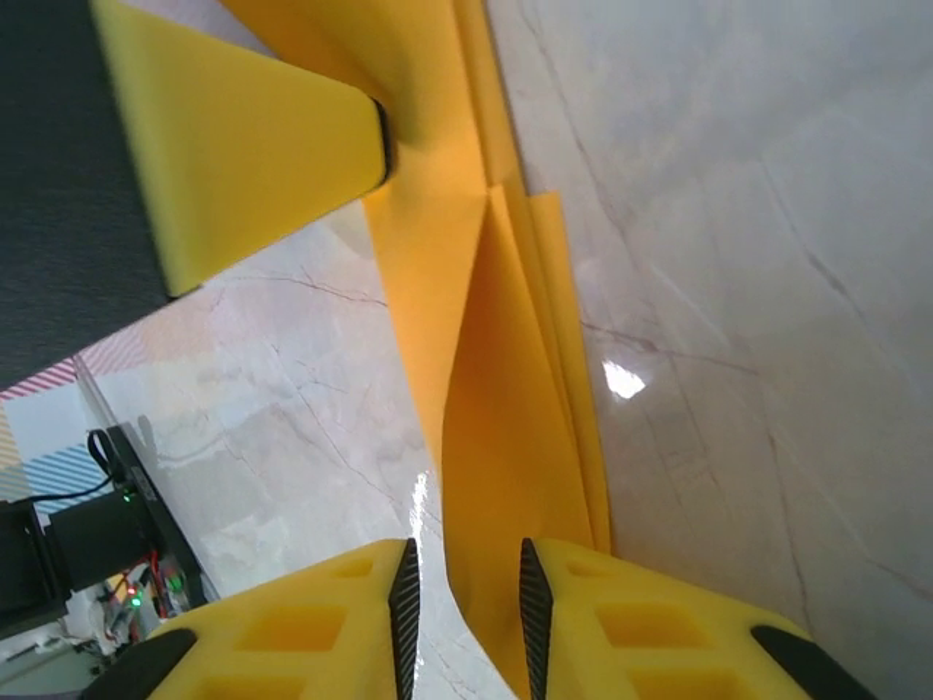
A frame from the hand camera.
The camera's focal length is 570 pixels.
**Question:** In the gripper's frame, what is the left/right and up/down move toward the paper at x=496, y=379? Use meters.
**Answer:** right 0.005 meters and up 0.026 meters

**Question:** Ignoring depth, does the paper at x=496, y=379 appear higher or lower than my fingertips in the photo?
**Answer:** higher

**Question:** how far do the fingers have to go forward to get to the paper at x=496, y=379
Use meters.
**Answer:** around 0.016 meters

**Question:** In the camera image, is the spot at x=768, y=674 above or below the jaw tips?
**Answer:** below

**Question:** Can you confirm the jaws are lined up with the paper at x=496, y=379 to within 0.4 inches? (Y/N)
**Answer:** N

